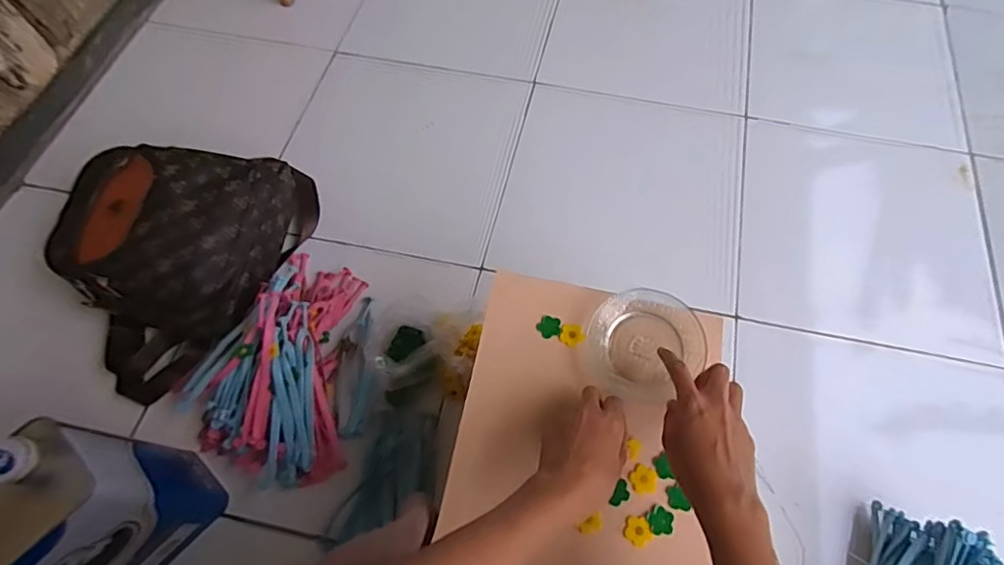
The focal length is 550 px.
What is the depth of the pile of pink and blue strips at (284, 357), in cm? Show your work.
Edge pixels: (297, 253), (296, 486)
Physical size ≈ 31.2 cm
Size in the image = √((297 - 296)² + (486 - 253)²) = 233 px
Depth = focal length · physical size / size in the image = 550 · 31.2 / 233 = 73.6 cm
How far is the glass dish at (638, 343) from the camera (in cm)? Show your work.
Edge pixels: (585, 345), (707, 345)
Physical size ≈ 12.1 cm
Size in the image = 707 - 585 = 122 px
Depth = focal length · physical size / size in the image = 550 · 12.1 / 122 = 54.5 cm
